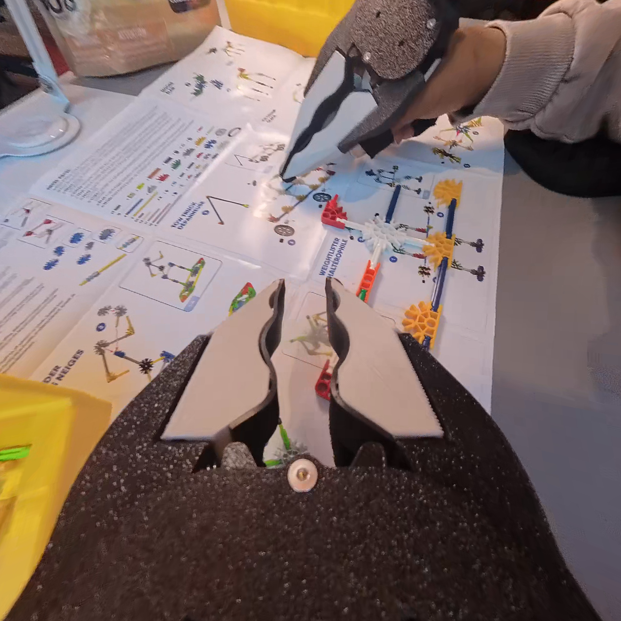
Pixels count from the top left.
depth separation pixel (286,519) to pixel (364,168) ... 0.233 m
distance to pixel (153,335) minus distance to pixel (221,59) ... -0.184 m
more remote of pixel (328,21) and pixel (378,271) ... Pixel (328,21)
